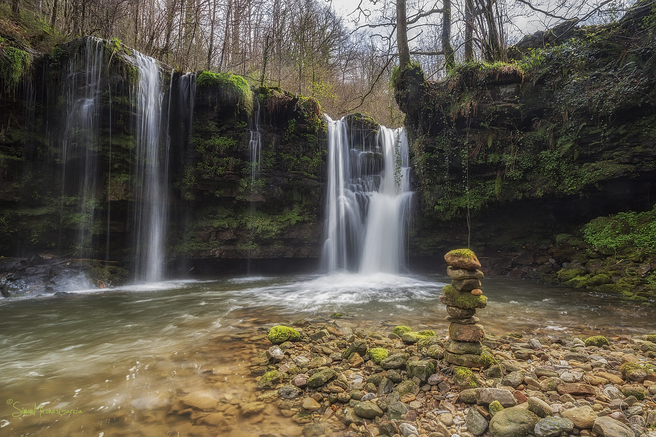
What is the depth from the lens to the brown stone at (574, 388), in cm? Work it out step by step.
Edge pixels: (557, 389), (595, 389)
Real span across the view ≈ 32.9 cm
Apparent span = 595 − 557 = 38 px
Focal length ≈ 290 px
Distance from the camera = focal length × real span ÷ apparent span = 290 × 32.9 ÷ 38 = 251.1 cm
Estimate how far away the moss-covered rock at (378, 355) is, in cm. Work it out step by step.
Edge pixels: (366, 354), (388, 354)
Real span across the view ≈ 26.8 cm
Apparent span = 388 − 366 = 22 px
Distance from the camera = focal length × real span ÷ apparent span = 290 × 26.8 ÷ 22 = 353.3 cm
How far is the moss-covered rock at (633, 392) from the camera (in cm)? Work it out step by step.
Edge pixels: (621, 389), (646, 394)
Real span across the view ≈ 21.5 cm
Apparent span = √((646 − 621)² + (394 − 389)²) = 25 px
Distance from the camera = focal length × real span ÷ apparent span = 290 × 21.5 ÷ 25 = 249.4 cm
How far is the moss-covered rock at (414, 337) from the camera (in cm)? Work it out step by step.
Edge pixels: (402, 335), (429, 335)
Real span across the view ≈ 37.8 cm
Apparent span = 429 − 402 = 27 px
Distance from the camera = focal length × real span ÷ apparent span = 290 × 37.8 ÷ 27 = 406.0 cm
